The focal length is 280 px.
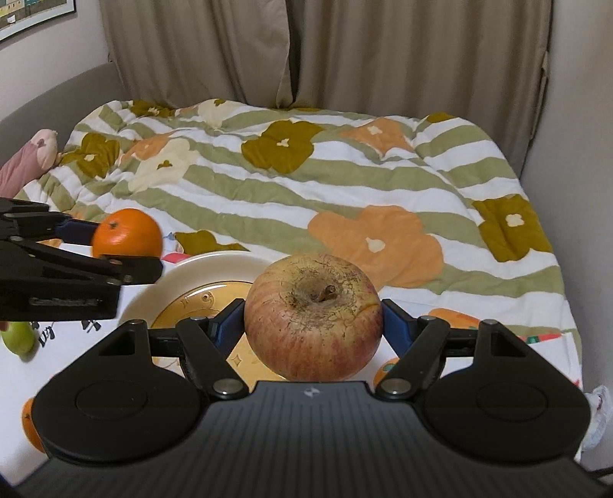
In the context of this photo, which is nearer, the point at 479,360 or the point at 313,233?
the point at 479,360

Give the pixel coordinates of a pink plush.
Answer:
(27, 161)

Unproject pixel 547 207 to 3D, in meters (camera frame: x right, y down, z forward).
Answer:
(0.881, -0.105, 0.786)

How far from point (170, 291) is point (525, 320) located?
0.529 m

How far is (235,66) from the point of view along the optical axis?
105.9 cm

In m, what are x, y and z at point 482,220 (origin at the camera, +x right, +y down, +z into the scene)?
(0.418, -0.036, 0.604)

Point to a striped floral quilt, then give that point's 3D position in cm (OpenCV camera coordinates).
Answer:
(345, 180), at (8.7, -13.5, 69.2)

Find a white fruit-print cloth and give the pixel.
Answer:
(554,355)

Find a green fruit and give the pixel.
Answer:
(17, 337)

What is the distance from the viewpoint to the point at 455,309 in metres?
0.444

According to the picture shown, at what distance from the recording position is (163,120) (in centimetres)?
113.8

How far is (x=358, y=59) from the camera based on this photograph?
3.203 feet

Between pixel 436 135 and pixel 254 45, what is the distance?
2.475ft

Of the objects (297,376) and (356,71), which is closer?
(297,376)

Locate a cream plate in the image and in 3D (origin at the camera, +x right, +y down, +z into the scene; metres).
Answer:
(215, 264), at (-0.097, 0.030, 0.279)

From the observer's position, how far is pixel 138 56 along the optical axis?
112.1 centimetres

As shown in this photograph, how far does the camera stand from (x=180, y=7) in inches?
35.37

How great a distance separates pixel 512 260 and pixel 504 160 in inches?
15.39

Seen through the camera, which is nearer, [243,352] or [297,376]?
[297,376]

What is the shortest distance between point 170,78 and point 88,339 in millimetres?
1461

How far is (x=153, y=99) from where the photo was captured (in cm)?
131.7

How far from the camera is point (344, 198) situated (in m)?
0.669
